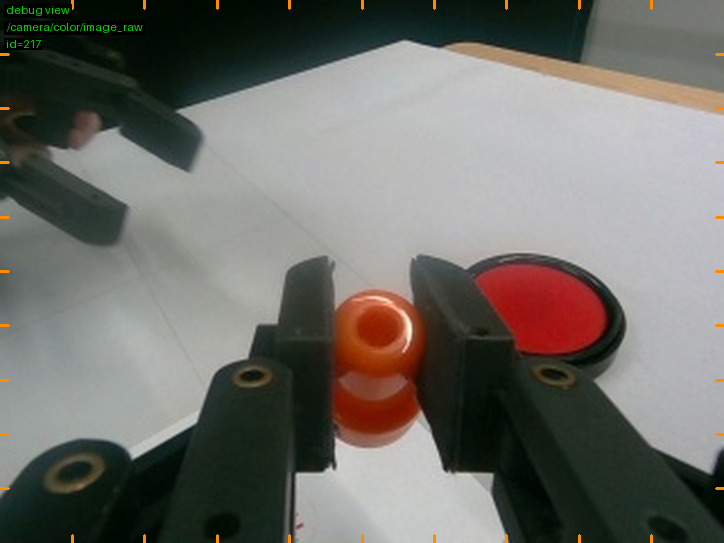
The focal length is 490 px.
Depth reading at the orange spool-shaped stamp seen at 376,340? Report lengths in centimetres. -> Approximately 9.2 cm.
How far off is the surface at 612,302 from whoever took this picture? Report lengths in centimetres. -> Approximately 20.5 cm.
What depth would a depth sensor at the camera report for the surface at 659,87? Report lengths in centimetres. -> Approximately 45.7 cm.
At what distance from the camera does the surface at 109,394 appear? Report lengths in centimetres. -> Approximately 20.2 cm.
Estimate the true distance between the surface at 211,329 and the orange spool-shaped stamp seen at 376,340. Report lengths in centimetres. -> Approximately 15.7 cm.
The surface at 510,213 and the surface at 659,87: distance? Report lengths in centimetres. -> Approximately 28.3 cm.
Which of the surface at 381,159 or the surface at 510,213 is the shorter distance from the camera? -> The surface at 510,213.
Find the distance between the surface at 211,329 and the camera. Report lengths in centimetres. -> Approximately 22.9 cm.
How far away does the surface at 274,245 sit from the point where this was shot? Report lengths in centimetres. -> Approximately 27.8 cm.
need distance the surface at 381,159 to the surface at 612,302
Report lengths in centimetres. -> Approximately 19.3 cm.
